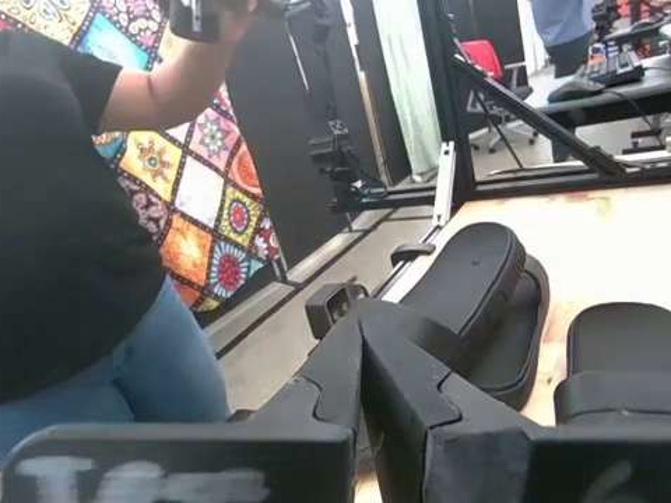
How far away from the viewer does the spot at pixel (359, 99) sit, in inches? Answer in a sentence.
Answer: The camera is 140.8 inches from the spot at pixel (359, 99).
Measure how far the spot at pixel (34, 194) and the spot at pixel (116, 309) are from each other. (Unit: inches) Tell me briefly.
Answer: 7.0 inches
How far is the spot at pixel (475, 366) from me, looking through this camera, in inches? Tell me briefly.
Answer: Close to 13.3 inches.
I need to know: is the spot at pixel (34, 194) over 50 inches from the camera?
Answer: No
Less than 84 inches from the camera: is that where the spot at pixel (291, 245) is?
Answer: No
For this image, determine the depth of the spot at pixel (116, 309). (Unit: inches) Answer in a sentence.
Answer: The camera is 23.5 inches from the spot at pixel (116, 309).
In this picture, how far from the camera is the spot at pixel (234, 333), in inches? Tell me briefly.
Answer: Depth: 103.6 inches.
